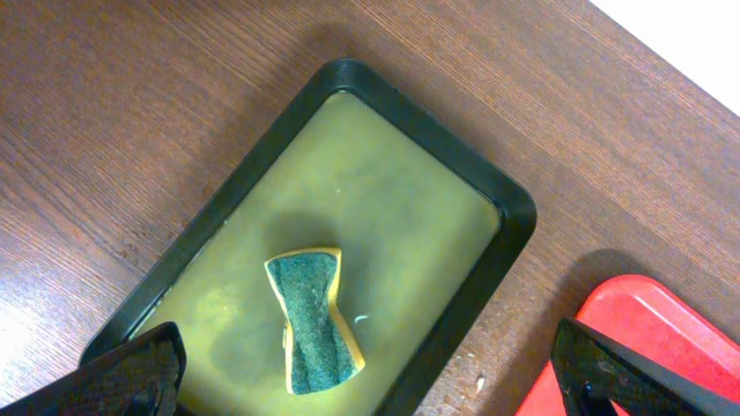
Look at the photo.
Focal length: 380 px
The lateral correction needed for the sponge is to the left.
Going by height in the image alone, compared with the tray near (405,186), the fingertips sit lower.
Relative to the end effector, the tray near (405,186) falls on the right.
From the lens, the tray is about 299 mm away.
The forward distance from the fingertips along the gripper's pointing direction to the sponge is 122 mm.
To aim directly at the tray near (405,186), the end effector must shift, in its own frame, down.
